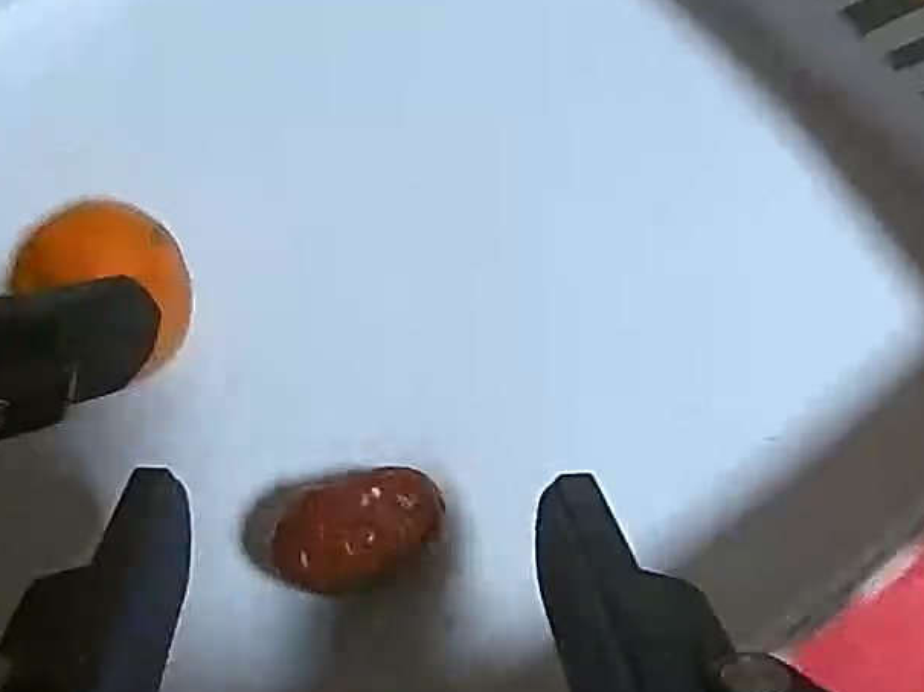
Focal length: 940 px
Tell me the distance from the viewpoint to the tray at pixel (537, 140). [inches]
approx. 7.0in

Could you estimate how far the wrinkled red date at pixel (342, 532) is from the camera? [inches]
approx. 5.5in

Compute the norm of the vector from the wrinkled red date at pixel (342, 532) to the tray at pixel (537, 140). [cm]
approx. 8.4cm

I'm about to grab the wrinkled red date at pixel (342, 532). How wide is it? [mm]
approx. 17mm

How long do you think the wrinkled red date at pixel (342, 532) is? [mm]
approx. 29mm

